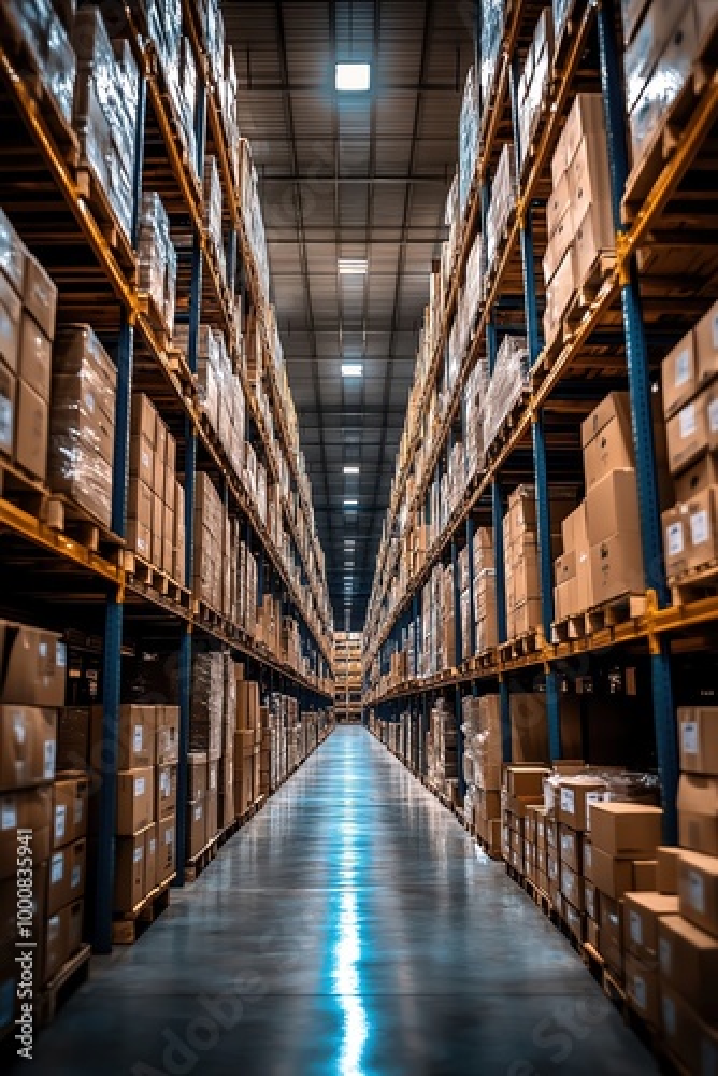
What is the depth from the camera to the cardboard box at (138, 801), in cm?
404.7
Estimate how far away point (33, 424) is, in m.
2.947
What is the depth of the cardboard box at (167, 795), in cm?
474.2
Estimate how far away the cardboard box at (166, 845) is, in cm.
475.4
